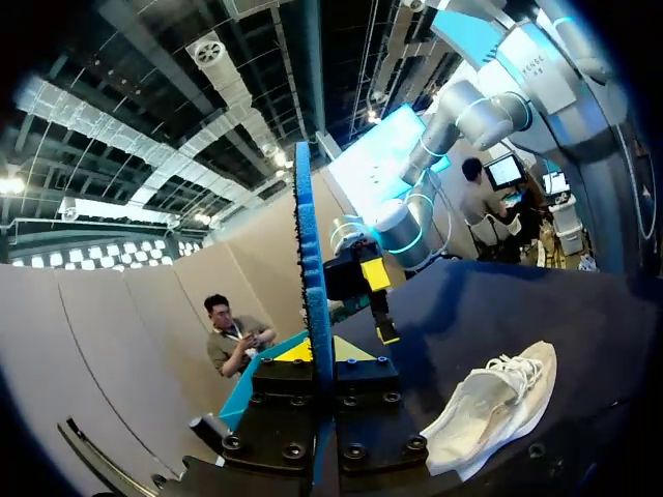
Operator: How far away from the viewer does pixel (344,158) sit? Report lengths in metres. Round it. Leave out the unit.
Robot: 2.0
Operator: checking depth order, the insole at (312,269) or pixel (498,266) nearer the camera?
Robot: insole at (312,269)
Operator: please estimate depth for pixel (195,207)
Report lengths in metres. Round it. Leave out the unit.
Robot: 5.8
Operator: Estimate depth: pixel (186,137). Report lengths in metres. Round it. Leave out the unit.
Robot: 3.4
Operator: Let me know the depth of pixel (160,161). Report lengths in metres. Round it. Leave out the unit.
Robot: 3.3
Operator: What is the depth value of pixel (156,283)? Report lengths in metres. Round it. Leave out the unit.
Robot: 1.7
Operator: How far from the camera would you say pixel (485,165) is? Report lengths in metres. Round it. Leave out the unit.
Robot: 1.9
